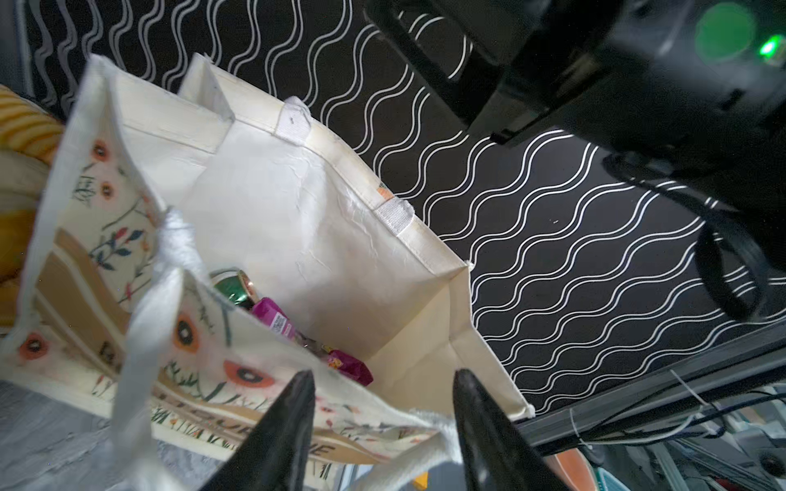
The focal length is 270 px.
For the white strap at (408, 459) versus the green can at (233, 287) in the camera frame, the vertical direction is down.
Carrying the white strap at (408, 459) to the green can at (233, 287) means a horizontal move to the left in the frame.
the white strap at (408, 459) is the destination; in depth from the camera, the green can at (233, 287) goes closer
